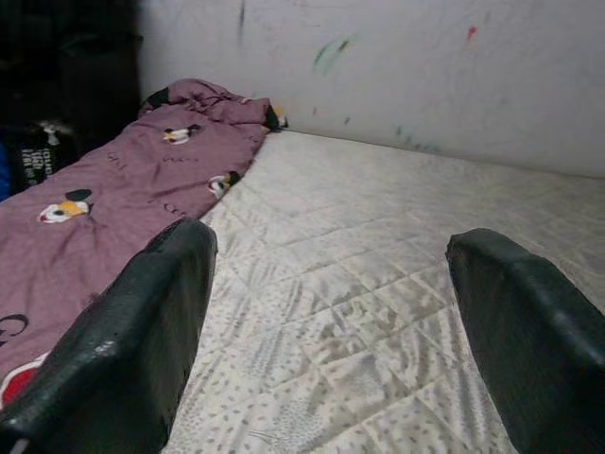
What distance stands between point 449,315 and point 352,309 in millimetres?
173

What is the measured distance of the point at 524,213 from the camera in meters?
1.041

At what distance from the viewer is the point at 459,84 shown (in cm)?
125.9

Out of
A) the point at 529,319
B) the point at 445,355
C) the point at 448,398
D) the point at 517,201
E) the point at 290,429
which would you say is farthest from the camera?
the point at 517,201

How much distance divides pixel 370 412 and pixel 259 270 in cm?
32.6

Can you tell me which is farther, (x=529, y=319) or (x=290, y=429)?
(x=290, y=429)

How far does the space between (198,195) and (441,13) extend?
92.2 cm

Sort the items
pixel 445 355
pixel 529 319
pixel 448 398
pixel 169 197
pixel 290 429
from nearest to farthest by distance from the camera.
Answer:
pixel 529 319 < pixel 290 429 < pixel 448 398 < pixel 445 355 < pixel 169 197

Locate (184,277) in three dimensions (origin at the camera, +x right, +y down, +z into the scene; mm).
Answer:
(-23, 11, 76)

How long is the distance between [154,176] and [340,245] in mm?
496

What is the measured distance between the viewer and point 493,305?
0.081 meters

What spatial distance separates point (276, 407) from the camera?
0.501 meters

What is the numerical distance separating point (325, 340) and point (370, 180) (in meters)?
0.626

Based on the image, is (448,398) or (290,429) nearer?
(290,429)

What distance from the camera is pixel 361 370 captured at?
1.840ft

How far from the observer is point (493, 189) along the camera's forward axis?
1.158m

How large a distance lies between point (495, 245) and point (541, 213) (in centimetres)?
113.9

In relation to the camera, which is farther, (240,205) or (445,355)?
(240,205)

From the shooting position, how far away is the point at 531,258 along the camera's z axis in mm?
77

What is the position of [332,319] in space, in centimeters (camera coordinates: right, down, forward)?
(4.7, 15.9, 64.2)

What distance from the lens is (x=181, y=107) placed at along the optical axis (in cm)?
133.4

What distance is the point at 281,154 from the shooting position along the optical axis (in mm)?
1226

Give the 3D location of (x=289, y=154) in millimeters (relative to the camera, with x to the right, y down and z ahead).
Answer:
(-45, -220, 1233)
